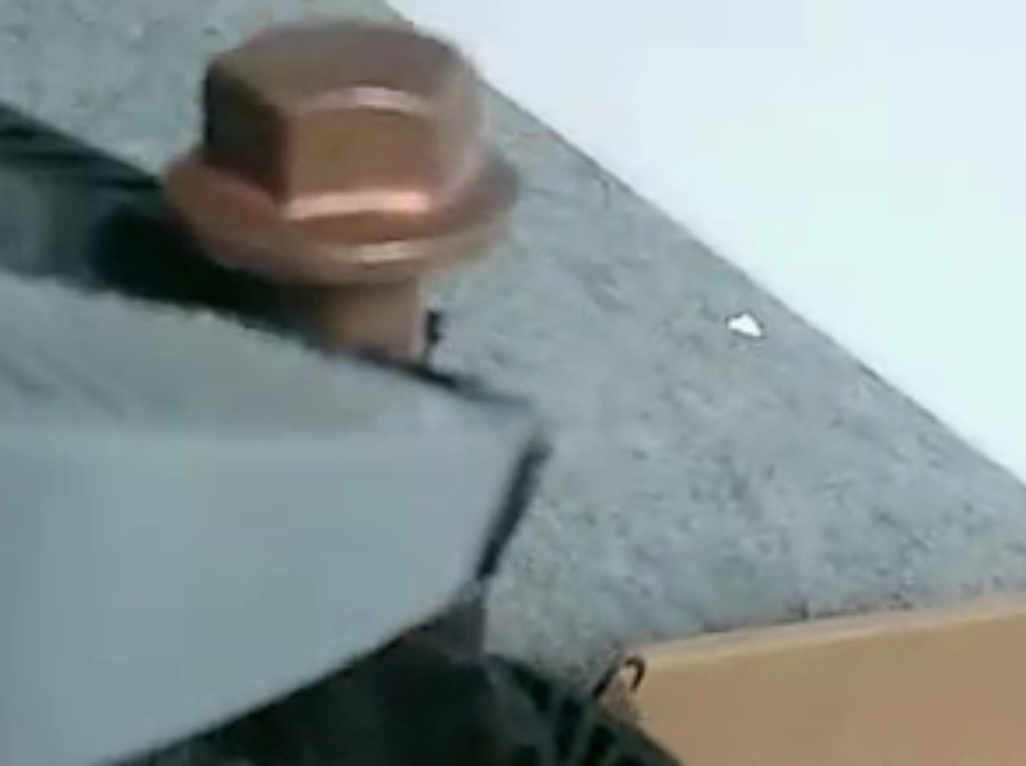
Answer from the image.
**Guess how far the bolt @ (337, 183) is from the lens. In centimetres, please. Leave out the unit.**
8.9

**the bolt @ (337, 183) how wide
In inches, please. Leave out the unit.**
0.7

